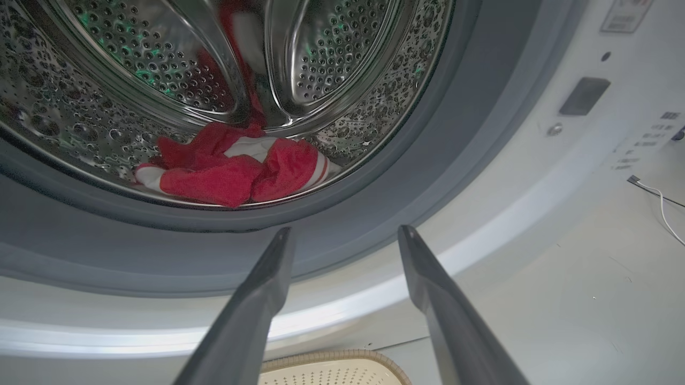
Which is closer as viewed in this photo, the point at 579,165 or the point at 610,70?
the point at 610,70

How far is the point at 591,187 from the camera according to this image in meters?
0.157

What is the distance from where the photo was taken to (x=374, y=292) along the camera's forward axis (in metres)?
0.213

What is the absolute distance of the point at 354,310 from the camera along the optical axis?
0.215m

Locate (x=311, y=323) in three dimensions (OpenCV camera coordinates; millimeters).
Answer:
(-27, 100, 215)

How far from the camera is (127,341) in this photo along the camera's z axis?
16.6cm

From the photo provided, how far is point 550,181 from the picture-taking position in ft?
0.520

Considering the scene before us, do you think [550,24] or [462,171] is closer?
[550,24]

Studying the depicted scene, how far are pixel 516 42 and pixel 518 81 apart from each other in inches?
0.60

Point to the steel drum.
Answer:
(106,80)

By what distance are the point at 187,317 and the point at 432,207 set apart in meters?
0.178

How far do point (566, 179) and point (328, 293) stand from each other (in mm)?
181

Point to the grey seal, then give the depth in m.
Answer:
(455, 134), 0.130 m

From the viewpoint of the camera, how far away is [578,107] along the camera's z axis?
118 millimetres

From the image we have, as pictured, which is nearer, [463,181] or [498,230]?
[463,181]

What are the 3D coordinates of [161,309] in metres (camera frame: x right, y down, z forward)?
(-0.119, 0.069, 0.165)

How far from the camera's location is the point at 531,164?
0.146 metres

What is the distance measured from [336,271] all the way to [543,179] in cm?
14.7

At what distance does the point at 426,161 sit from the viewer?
142 millimetres
